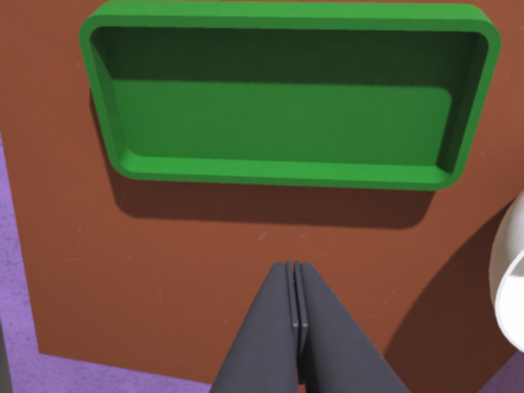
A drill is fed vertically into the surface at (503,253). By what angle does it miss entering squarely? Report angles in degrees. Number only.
83
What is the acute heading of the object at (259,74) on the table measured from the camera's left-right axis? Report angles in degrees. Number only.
1
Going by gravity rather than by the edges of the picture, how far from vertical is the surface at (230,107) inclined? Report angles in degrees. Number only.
90
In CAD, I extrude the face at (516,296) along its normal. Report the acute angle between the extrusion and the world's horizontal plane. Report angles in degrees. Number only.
25
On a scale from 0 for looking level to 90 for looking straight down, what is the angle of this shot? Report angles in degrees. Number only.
51
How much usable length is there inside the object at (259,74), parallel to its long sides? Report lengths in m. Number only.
0.15
